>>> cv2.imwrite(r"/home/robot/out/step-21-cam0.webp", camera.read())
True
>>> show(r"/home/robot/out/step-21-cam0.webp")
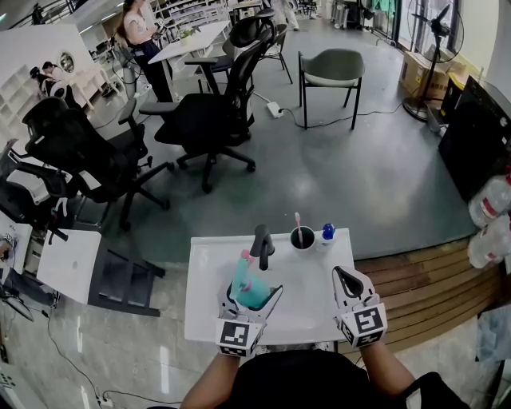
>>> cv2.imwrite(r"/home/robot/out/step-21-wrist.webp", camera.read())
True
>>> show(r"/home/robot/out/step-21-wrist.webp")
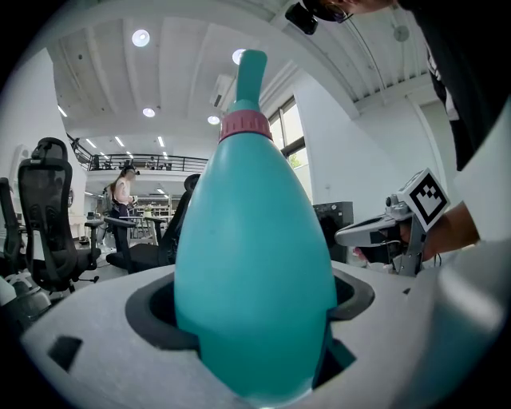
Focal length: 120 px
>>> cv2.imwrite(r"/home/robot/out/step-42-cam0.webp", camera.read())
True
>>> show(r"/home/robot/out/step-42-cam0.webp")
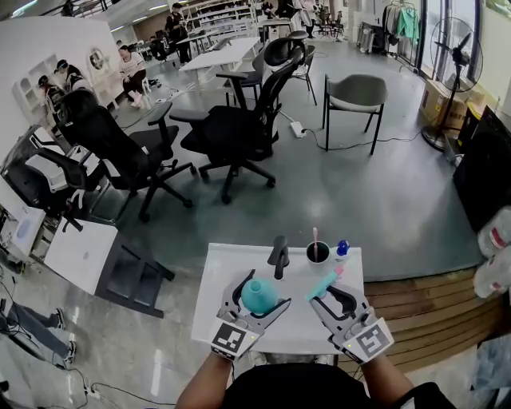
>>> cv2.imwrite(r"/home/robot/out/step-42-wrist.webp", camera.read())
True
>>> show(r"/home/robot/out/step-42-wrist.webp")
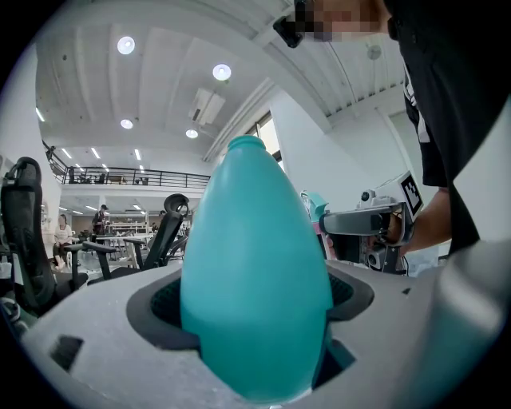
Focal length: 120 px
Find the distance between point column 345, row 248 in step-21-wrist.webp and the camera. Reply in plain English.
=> Roughly 82.9 centimeters from the viewpoint.
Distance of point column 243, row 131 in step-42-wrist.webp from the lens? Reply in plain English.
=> About 319.2 centimeters.
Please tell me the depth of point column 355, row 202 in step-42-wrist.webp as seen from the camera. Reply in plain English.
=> 107.8 centimeters or so.
